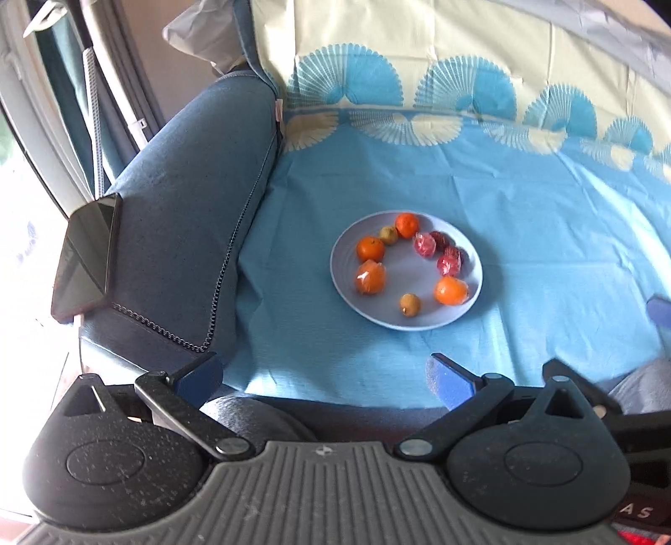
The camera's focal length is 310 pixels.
**Question:** Seen from the camera, which is farther off, the surface at 163,418 or the surface at 417,164? Format: JSON
**Answer:** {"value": "surface at 417,164"}

**Question:** Seen from the camera, which is farther off, the surface at 412,314 or the surface at 371,152? Format: JSON
**Answer:** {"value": "surface at 371,152"}

**Question:** Seen from the camera, which is farther off, the surface at 107,126 or the surface at 555,297? Format: JSON
**Answer:** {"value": "surface at 107,126"}

**Question:** Could you tell me how far apart the surface at 412,314 and the surface at 107,126 really are? Measure in millimetres. Format: JSON
**Answer:** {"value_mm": 894}

**Question:** Work out how far the surface at 344,369 is from the camera's viewpoint. Measure in millimetres. Format: JSON
**Answer:** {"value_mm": 327}

**Question:** how far the surface at 417,164 from the surface at 371,152
Measure in millimetres. Format: JSON
**Answer:** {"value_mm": 97}

